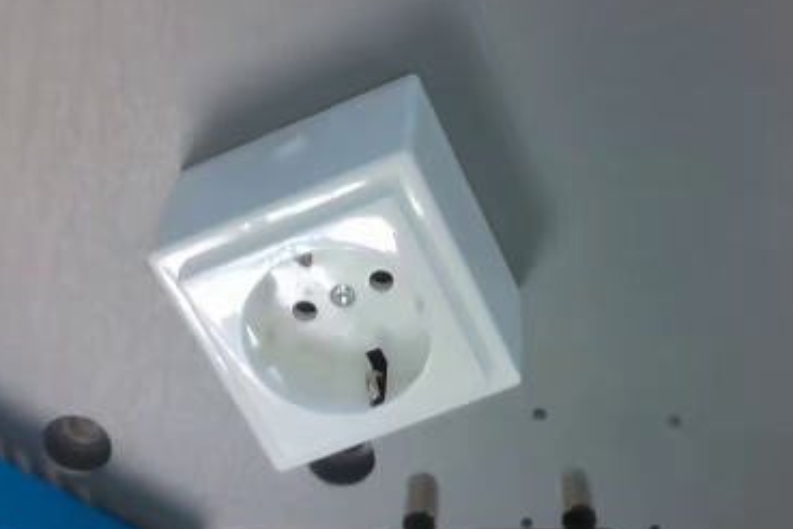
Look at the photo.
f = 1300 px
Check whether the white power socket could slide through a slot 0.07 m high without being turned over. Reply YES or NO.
YES

